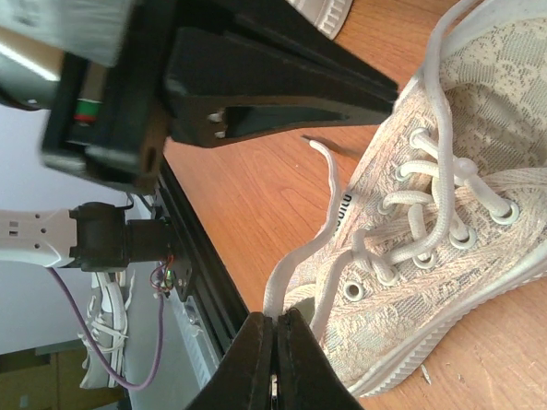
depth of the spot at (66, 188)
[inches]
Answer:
29.3 in.
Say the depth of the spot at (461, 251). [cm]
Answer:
13.1 cm.
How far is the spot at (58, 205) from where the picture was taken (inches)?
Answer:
29.9 in.
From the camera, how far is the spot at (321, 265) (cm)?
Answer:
17.1 cm.
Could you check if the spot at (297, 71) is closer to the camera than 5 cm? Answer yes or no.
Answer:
No.
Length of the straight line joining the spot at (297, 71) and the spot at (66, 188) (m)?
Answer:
0.772 m.
